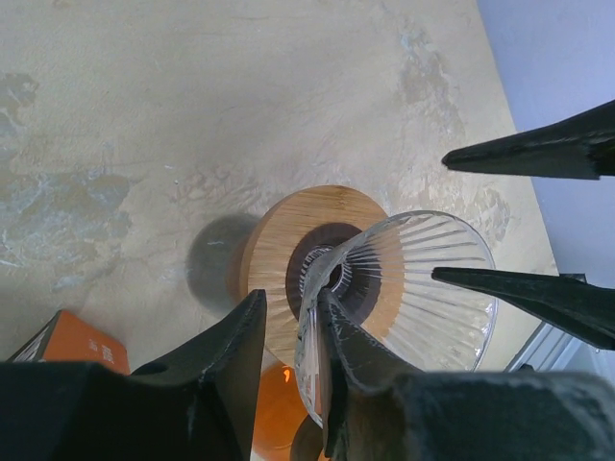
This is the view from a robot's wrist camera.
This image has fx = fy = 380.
[request] The point at 600,264 vs the point at 174,338: how much deeper into the scene is the first? A rough figure will do.
[reply] approx. 299 mm
[request] The point at 491,129 vs the point at 70,393: how much deeper into the scene is the first? A rough figure will do.
[reply] approx. 470 mm
[request] The point at 502,243 vs the point at 201,362: how much deeper into the scene is the first? A rough figure will do.
[reply] approx. 438 mm
[request] Need depth of the point at 82,36 from the camera. A rough figure will do.
[reply] approx. 260 mm
